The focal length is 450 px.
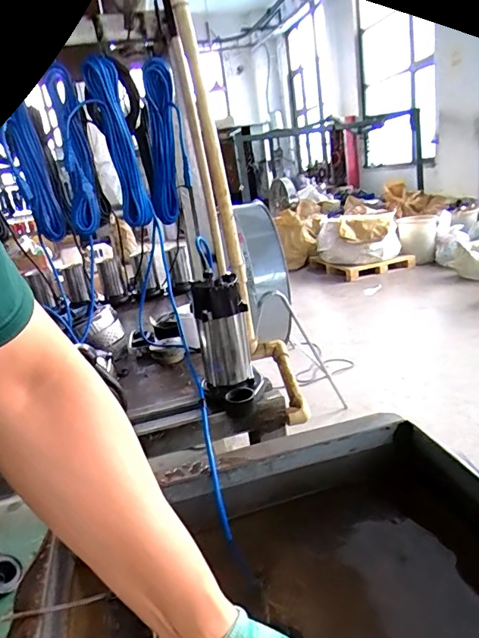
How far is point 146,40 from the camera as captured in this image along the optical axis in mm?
983

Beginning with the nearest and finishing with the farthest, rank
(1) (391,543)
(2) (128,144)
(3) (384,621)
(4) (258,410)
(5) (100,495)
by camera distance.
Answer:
1. (5) (100,495)
2. (3) (384,621)
3. (1) (391,543)
4. (4) (258,410)
5. (2) (128,144)

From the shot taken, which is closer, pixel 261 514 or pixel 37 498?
pixel 37 498

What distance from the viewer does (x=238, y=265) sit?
3.630 ft

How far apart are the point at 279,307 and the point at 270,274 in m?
0.172

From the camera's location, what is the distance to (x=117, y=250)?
1.649 m

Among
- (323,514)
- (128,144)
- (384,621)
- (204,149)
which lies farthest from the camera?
(204,149)

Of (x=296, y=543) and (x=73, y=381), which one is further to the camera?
(x=296, y=543)

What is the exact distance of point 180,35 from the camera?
3.183ft

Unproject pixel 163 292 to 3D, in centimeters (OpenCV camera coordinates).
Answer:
(-29.1, -10.0, 172.2)

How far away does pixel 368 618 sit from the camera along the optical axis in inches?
23.01

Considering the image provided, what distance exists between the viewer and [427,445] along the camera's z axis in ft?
2.271

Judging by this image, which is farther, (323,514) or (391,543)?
(323,514)

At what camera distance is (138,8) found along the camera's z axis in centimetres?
97.5

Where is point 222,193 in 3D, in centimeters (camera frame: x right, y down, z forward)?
(-4.0, -29.2, 105.0)

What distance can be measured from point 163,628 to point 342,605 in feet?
1.137

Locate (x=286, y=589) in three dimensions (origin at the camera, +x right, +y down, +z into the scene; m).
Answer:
(0.065, 0.374, 0.623)

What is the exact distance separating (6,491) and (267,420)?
46.8cm

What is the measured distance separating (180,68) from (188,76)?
3.3 centimetres

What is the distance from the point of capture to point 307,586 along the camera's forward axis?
2.048 feet

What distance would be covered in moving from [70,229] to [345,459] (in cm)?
77.6

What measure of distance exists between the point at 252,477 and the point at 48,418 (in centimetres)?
42.0

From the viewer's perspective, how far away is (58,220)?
3.304 feet
